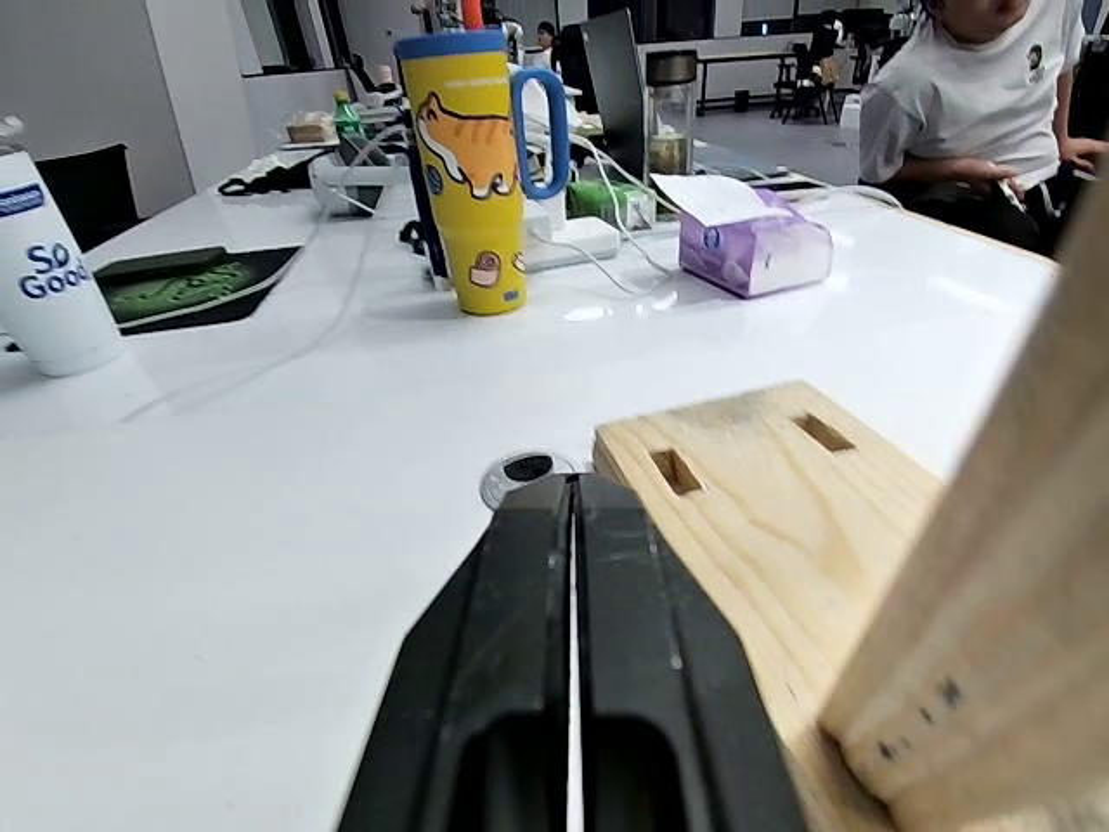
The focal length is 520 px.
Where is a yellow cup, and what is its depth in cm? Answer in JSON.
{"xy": [468, 108], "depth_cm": 39.4}
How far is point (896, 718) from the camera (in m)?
0.115
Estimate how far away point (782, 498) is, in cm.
22.6
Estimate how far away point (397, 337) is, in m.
0.464
